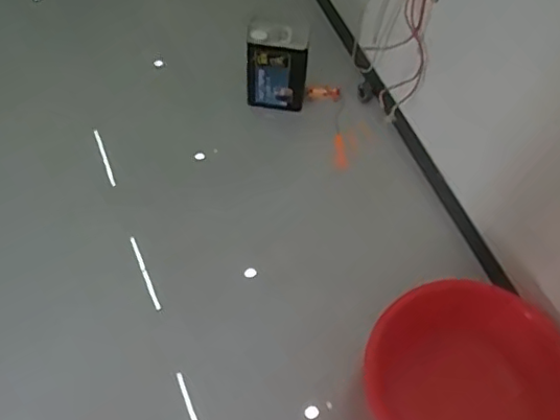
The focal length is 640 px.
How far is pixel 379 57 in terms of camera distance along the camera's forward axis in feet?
6.127

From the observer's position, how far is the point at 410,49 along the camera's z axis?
1.738 meters

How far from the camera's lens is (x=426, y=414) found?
136.2cm

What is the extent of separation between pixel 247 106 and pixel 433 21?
26.44 inches

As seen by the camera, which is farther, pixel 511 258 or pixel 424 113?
pixel 424 113

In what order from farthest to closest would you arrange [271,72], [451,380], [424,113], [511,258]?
[271,72]
[424,113]
[511,258]
[451,380]

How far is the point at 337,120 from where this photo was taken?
2.045 meters

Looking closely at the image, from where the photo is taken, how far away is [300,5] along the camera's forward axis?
2035 mm

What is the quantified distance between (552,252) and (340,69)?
3.007ft

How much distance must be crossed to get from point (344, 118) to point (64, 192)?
0.886 meters

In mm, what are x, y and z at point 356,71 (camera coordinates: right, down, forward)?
(244, -439, 2034)

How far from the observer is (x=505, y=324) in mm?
1361

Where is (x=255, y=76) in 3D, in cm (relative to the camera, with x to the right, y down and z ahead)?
(-7.4, -40.4, 195.8)

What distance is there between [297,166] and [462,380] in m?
0.971

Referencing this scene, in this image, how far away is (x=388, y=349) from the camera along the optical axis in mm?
1406

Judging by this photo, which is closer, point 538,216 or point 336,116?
point 538,216

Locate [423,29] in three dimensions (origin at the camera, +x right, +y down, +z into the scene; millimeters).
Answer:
(379, -474, 1687)

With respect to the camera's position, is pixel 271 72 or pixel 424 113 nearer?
pixel 424 113

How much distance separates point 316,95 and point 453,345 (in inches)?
38.80

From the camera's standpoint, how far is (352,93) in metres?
2.042

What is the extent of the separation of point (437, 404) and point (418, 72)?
0.878 m

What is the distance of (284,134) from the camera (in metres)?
2.090

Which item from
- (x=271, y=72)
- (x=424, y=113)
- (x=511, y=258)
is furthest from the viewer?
(x=271, y=72)
